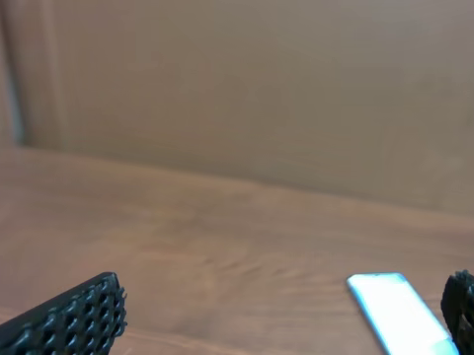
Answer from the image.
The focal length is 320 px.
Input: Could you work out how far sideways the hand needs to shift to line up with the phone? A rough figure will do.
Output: right by 14 cm
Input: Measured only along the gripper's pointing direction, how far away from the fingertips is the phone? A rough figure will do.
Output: 15 cm
